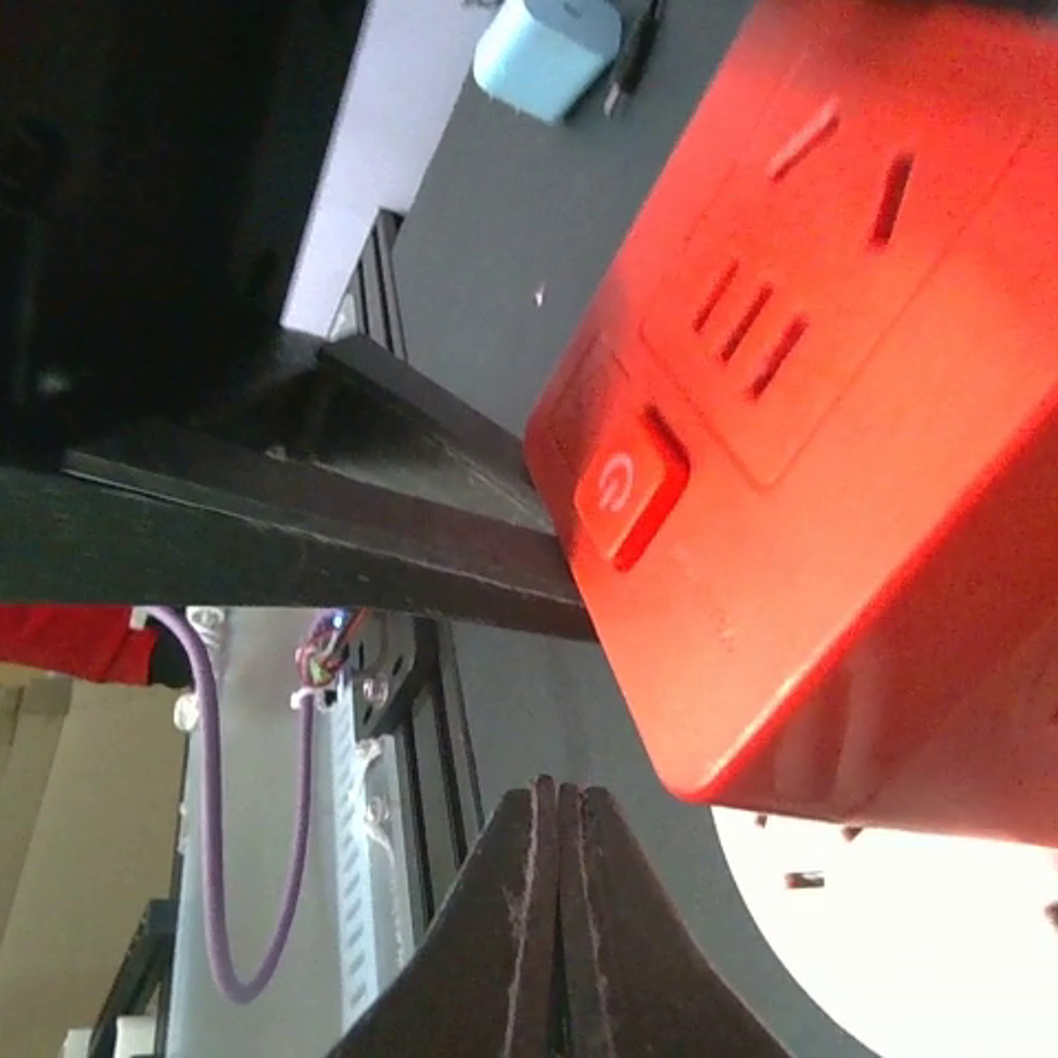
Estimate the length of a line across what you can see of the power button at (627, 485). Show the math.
Real size ~ 1.3 cm
Edge pixels: (592, 539), (663, 433)
Size in the image = sqrt((663 - 592)**2 + (539 - 433)**2) = 128 px
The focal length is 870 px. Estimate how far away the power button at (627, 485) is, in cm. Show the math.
Distance = focal length * real size / size in the image = 870 * 1.3 / 128 = 8.8 cm
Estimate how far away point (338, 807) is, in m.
0.41
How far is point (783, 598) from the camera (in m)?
0.07
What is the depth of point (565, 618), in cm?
9.9
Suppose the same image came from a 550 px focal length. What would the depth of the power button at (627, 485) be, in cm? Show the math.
Distance = focal length * real size / size in the image = 550 * 1.3 / 128 = 5.6 cm
